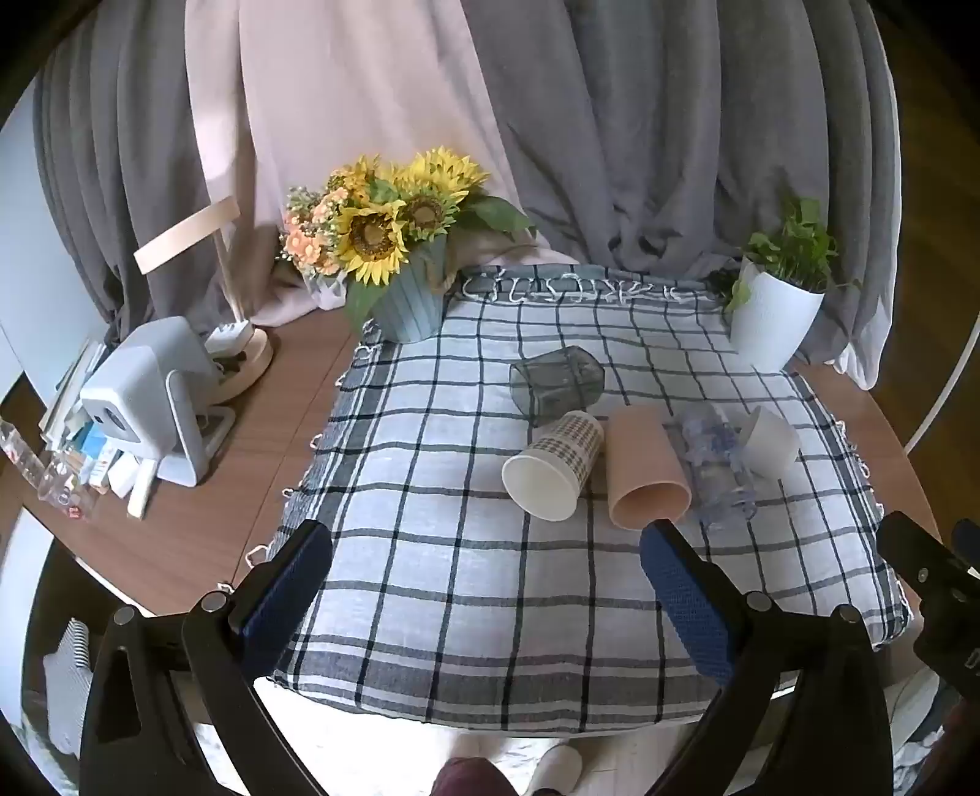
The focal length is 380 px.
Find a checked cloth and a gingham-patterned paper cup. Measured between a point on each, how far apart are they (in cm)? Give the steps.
Checked cloth: pixel (457, 609), depth: about 28.2 cm
Gingham-patterned paper cup: pixel (546, 476), depth: about 30.6 cm
Gap in the image plane: about 13.1 cm
Depth gap = 30.6 - 28.2 = 2.4 cm
Total distance = sqrt(gap in the image plane^2 + depth gap^2) = sqrt(13.1^2 + 2.4^2) = 13.3 cm
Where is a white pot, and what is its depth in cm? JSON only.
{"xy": [770, 324], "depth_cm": 40.9}
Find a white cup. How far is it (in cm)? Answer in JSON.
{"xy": [770, 443], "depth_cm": 30.6}
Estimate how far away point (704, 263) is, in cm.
55.8
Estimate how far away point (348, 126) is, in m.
0.401
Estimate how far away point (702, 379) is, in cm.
45.5
